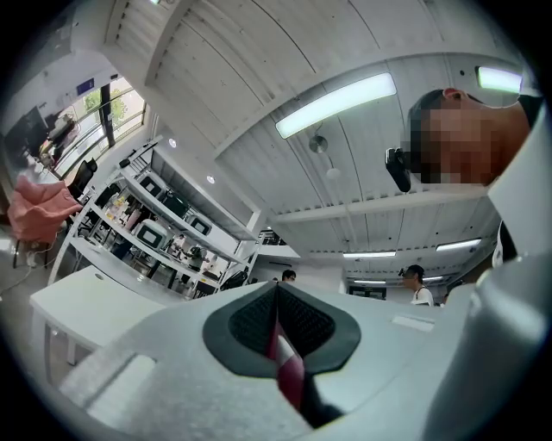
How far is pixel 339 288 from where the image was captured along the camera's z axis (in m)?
4.15

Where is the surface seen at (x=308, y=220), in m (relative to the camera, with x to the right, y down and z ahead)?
(0.698, 0.034, 2.698)

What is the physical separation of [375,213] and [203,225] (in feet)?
9.54

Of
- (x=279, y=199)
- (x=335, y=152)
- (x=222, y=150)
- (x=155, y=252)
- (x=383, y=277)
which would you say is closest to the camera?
(x=155, y=252)

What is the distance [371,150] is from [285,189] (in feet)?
5.12

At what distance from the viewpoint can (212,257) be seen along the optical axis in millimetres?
4796

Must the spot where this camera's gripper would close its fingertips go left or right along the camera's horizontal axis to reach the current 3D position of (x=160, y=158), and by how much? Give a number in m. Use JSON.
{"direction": "left", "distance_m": 1.326}

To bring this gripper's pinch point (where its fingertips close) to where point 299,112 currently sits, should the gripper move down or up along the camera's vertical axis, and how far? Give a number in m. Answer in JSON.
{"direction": "up", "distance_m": 1.081}

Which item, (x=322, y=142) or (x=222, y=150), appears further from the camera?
(x=222, y=150)

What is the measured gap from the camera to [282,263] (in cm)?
597.0

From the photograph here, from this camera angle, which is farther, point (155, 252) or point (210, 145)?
point (210, 145)

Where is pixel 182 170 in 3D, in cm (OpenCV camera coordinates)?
(-106.2, -54.6, 126.2)

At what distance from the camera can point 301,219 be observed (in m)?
2.76

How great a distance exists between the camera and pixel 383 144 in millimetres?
1233

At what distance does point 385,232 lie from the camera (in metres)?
2.44

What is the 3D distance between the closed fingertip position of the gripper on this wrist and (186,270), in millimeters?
1523

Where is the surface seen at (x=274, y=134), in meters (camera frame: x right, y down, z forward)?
(-0.008, -1.189, 1.662)

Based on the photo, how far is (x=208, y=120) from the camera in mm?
1676

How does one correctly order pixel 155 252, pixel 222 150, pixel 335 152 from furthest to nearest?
pixel 222 150 > pixel 335 152 > pixel 155 252

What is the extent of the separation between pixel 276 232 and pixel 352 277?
4457 mm

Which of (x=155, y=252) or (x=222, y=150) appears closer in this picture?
(x=155, y=252)

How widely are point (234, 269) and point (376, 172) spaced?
2776mm

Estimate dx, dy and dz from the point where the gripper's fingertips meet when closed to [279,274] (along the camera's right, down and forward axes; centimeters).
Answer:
(20.4, 251.6, 558.4)

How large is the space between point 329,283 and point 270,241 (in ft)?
10.12

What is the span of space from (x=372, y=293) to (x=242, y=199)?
23.117 ft

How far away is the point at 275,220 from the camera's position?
10.421 ft

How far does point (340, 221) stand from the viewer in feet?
8.77
